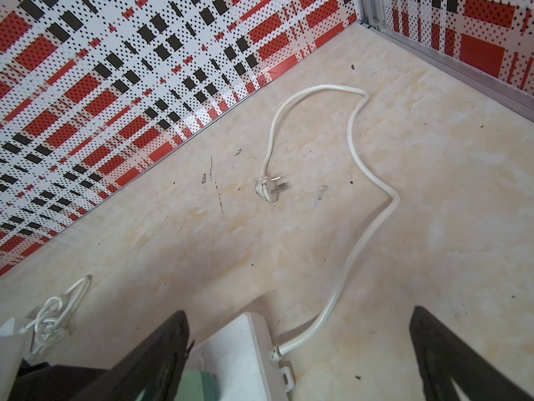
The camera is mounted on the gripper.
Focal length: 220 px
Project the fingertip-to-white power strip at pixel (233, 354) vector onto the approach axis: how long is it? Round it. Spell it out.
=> Two inches
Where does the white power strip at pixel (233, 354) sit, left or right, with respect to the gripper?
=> Left
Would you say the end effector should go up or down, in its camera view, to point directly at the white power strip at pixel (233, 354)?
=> Down
